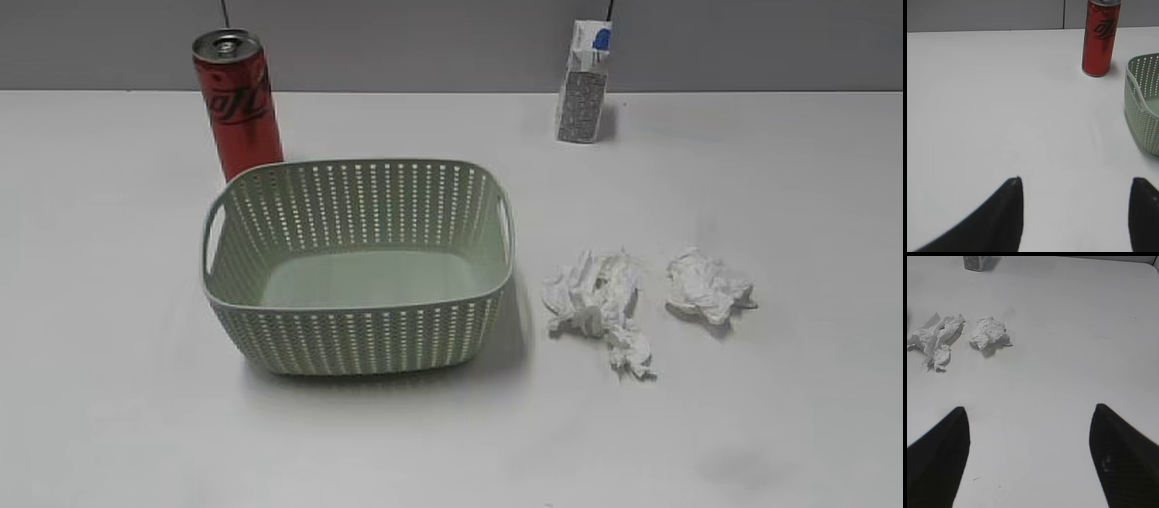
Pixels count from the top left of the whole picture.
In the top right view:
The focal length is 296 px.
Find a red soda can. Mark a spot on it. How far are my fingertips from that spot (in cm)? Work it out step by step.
Where the fingertips would meet: at (1075, 198), depth ≈ 12.0 cm
Red soda can: at (1101, 34), depth ≈ 49.5 cm
Forward = object depth − fingertip depth = 49.5 − 12.0 = 37.5 cm
Right of the fingertips ≈ 5.0 cm
Down from the fingertips ≈ -17.5 cm
Total distance = √(forward² + right² + down²) = √(37.5² + 5.0² + (-17.5)²) = 41.7 cm
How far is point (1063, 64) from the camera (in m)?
0.563
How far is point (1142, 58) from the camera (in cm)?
47.0
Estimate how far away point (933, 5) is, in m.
0.596
